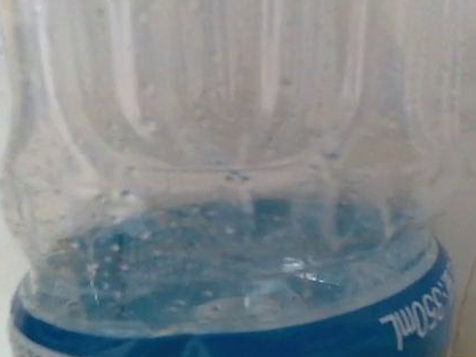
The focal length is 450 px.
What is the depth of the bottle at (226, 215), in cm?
11.5
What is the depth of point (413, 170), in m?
0.098
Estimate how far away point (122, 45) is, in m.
0.111
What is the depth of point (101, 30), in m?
0.112
